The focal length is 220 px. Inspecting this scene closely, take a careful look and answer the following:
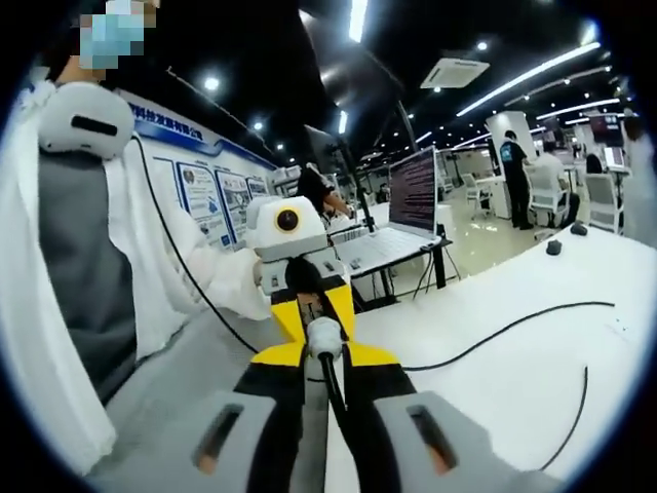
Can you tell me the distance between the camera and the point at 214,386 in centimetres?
19.4

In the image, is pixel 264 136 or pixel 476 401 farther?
pixel 264 136

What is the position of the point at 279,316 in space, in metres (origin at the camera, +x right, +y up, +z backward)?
(-0.036, -0.051, -0.152)

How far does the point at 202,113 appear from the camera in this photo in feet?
7.553

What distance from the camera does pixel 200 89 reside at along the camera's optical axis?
2.011m

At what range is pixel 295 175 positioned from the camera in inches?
163.69

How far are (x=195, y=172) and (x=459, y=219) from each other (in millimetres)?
4818

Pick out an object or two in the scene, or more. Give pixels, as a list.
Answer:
- black cable (331,381)

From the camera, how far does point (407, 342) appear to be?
0.403 metres

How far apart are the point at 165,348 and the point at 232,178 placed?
10.455ft

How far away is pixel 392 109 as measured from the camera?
1.536ft

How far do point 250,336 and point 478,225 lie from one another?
164.89 inches

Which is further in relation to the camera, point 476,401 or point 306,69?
point 306,69

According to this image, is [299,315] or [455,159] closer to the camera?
[299,315]

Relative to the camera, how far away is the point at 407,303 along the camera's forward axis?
548 mm

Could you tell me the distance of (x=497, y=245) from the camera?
227.0cm

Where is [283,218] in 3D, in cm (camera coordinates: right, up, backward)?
(-4.7, 3.1, -22.2)

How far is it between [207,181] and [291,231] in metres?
2.623
